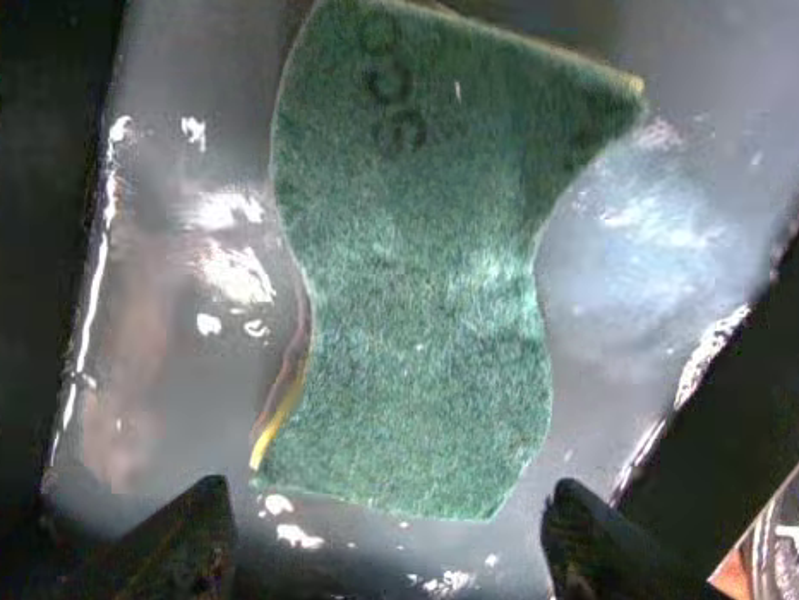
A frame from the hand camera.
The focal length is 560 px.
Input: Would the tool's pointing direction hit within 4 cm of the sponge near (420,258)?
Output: Yes
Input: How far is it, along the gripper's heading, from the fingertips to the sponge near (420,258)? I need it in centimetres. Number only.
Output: 4.6
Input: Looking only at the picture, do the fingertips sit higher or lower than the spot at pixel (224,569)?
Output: Higher
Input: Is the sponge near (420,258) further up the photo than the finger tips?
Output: Yes
